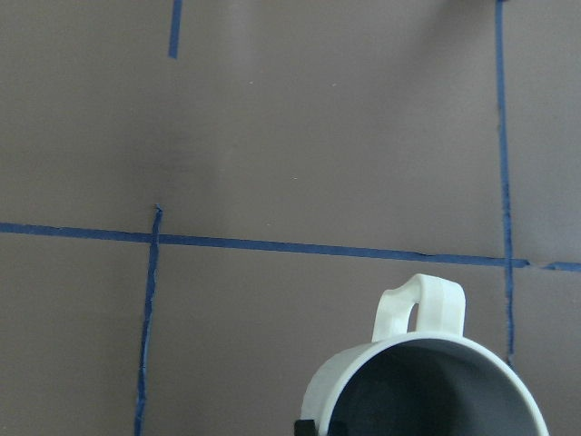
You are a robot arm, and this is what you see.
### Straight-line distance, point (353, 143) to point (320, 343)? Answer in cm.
21

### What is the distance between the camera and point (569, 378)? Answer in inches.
17

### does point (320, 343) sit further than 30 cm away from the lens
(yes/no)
yes

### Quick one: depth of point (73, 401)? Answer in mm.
391

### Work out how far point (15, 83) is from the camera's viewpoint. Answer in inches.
17

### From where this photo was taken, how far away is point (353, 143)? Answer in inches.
18

